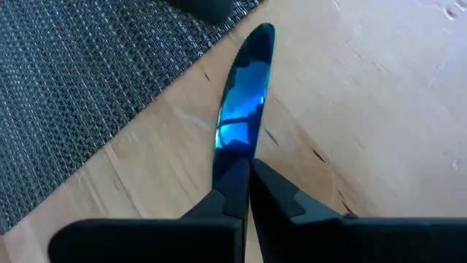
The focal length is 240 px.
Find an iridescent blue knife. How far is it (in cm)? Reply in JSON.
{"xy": [245, 91], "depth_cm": 11.2}
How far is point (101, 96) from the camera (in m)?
0.15
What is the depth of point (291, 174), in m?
0.11
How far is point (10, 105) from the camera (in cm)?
17.9
